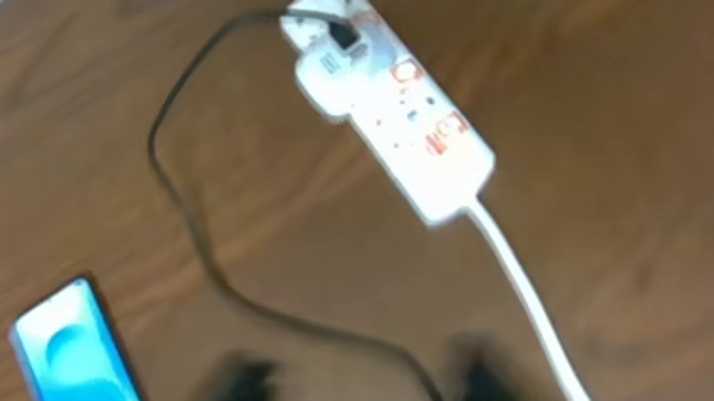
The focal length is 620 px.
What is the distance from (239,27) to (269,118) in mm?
90

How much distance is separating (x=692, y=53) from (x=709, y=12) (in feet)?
0.117

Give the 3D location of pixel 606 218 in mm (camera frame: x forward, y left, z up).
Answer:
(433, -174, -12)

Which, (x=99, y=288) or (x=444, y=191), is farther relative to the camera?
(x=99, y=288)

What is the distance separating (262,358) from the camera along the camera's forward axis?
18.01 inches

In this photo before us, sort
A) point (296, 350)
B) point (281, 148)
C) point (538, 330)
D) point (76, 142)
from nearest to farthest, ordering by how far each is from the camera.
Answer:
point (538, 330)
point (296, 350)
point (281, 148)
point (76, 142)

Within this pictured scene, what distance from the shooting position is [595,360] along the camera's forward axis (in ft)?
1.363

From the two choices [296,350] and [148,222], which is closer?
[296,350]

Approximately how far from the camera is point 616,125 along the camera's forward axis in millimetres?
445

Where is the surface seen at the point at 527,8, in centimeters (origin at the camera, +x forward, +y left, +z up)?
(47.6, -13.3, 15.1)

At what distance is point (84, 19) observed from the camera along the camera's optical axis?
0.551m

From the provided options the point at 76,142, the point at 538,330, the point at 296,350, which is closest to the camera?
the point at 538,330

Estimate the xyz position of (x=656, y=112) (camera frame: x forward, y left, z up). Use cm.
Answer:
(44.1, -21.4, 6.3)

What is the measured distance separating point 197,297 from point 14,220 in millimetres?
186

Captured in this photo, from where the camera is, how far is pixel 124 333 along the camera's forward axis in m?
0.481

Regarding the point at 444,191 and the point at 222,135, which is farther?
the point at 222,135

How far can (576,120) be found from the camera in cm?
45.1

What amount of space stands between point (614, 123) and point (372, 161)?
7.02 inches

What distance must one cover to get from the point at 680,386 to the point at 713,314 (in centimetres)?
5.1

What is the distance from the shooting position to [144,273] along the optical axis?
1.603 feet

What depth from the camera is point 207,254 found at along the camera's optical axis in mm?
482

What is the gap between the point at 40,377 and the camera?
0.479m
